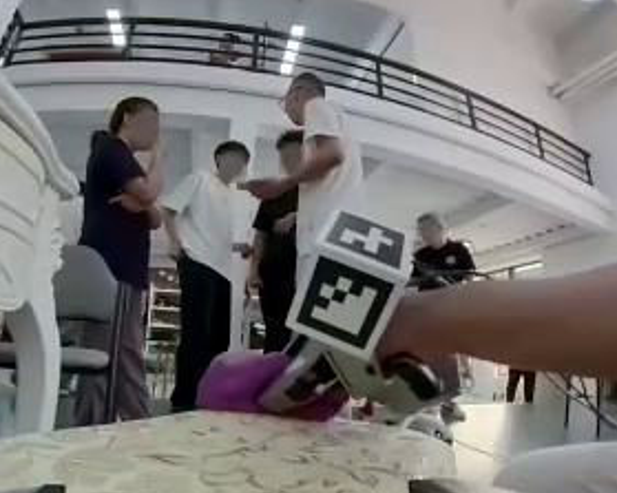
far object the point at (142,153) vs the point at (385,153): point at (385,153)
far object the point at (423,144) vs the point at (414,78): point at (414,78)
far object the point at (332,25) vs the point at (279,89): point at (332,25)
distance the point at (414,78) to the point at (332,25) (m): 1.14
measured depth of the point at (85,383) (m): 0.97
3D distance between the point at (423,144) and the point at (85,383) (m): 3.52
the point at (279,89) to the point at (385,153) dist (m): 1.17
